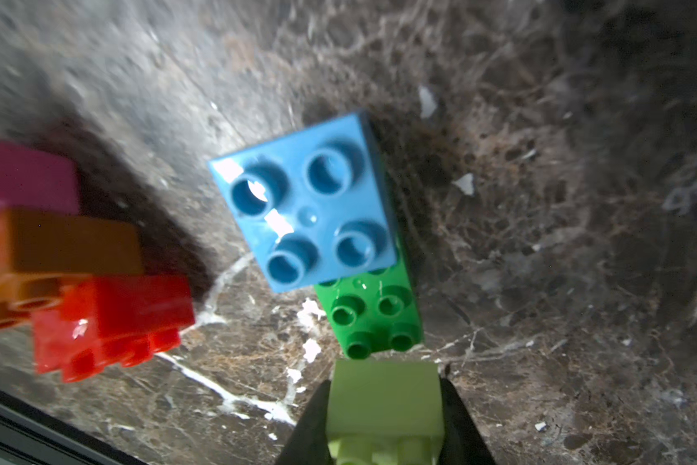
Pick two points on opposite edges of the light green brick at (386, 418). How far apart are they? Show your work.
True size ≈ 3.2 cm
Edges: (326, 418), (444, 418)
Size in pixels = 444 − 326 = 118 px
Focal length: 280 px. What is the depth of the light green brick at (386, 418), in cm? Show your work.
Depth = focal length × true size ÷ size in pixels = 280 × 3.2 ÷ 118 = 7.6 cm
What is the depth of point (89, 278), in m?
0.09
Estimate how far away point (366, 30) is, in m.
0.08
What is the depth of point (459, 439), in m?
0.07
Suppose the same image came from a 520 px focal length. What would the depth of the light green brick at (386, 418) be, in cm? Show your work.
Depth = focal length × true size ÷ size in pixels = 520 × 3.2 ÷ 118 = 14.1 cm
